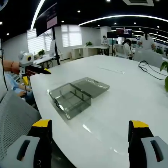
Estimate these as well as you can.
What is the depth value of the box near (71, 96)? [centimetres] -> The box near (71, 96) sits 36.0 centimeters from the camera.
If you measured from the camera, would the point at (29, 108) or the point at (58, 30) be closer? -> Of the point at (29, 108) and the point at (58, 30), nearest the camera position is the point at (29, 108).
Give me the range from the camera to the point at (69, 125). [centimetres] -> The z-distance from the camera to the point at (69, 125) is 22.3 centimeters.
Estimate how far from the lens the point at (156, 78) is. [centimetres] -> The z-distance from the camera to the point at (156, 78) is 41.5 centimeters.
How far into the scene is the point at (120, 29), counting from the camera? [centimetres] -> The depth of the point at (120, 29) is 199.8 centimeters.
So how far is the point at (136, 112) from the box near (71, 96)? [centimetres] -> From the point at (136, 112) to the box near (71, 96) it is 28.6 centimeters.
Find the depth of the point at (136, 112). [centimetres] -> The photo places the point at (136, 112) at a depth of 22.6 centimeters.
Give me the depth of the point at (136, 69). [centimetres] -> The point at (136, 69) lies at roughly 58.6 centimeters from the camera.
